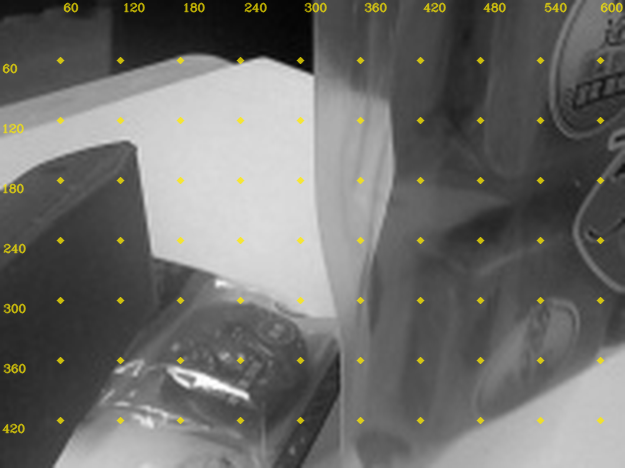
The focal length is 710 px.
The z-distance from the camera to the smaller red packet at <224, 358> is 12 in.
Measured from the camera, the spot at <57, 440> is 3 in away.
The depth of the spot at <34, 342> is 3 in.
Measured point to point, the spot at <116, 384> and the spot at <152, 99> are 12 in apart.
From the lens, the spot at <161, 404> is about 12 in away.
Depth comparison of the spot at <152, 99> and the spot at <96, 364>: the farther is the spot at <152, 99>.
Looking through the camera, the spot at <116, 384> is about 12 in away.
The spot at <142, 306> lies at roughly 4 in from the camera.
